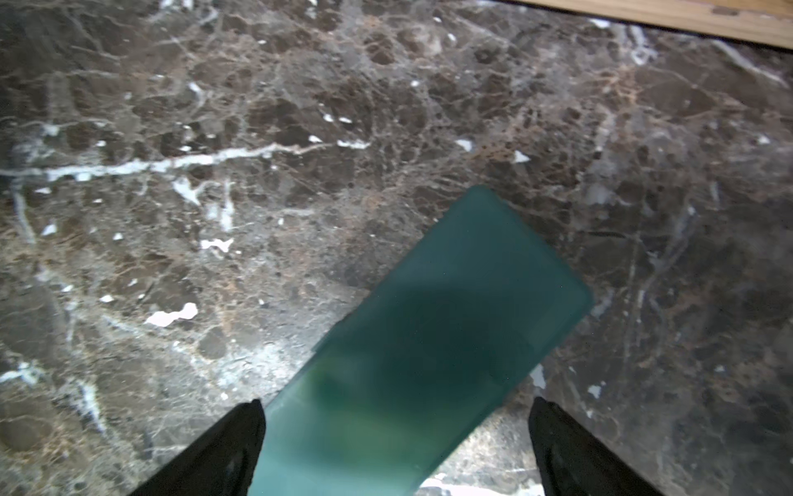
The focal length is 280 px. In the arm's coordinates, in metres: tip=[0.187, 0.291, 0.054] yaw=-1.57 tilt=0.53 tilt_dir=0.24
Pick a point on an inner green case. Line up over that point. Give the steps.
Inner green case: pixel (409, 373)
Going straight down, the gripper lands at: (406, 366)
Error right in the picture ~ 0.002 m
Error up in the picture ~ -0.003 m
Picture right, in the arm's axes = (cos(yaw), sin(yaw)) = (cos(-1.57), sin(-1.57)) = (0.001, -1.000)
Picture up, in the arm's axes = (-sin(yaw), cos(yaw)) = (1.000, 0.001)
Move = error right * picture right + error up * picture up = 0.002 * (0.001, -1.000) + (-0.003) * (1.000, 0.001) = (-0.003, -0.002) m
New position = tip + move = (0.187, 0.291) + (-0.003, -0.002) = (0.184, 0.289) m
Distance to move = sqrt((-0.003)**2 + (-0.002)**2) = 0.004 m
Lined up to begin with (within 0.02 m)? 0.004 < 0.02, so yes
